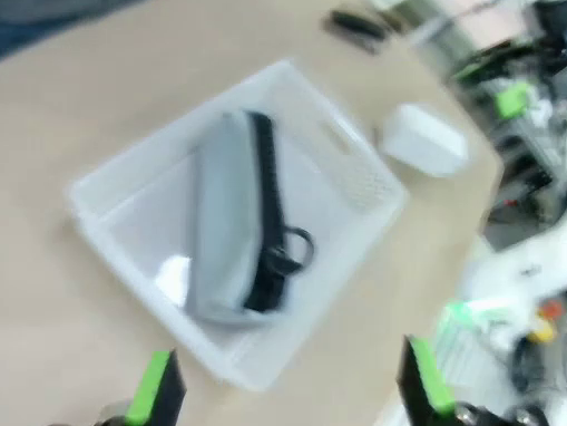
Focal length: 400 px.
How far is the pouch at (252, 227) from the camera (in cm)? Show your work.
True size ~ 20.7 cm
Opposite edges: (247, 324), (258, 111)
Size in pixels = sqrt((258 - 247)**2 + (324 - 111)**2) = 213 px
Distance from the camera = focal length * true size / size in pixels = 400 * 20.7 / 213 = 38.9 cm
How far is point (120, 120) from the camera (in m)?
0.400
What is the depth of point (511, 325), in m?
0.745
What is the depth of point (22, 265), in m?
0.308
